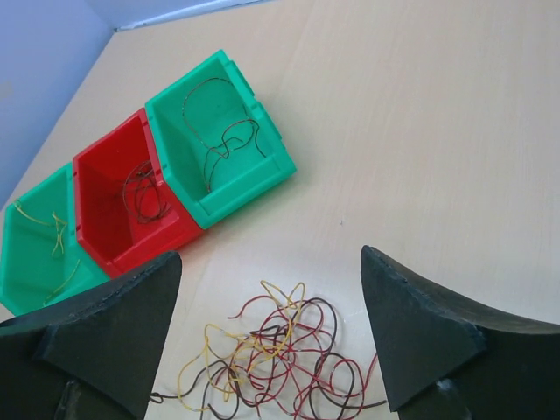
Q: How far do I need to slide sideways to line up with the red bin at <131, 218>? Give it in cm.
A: 19.6 cm to the left
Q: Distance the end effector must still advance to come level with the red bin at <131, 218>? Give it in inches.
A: about 8.4 in
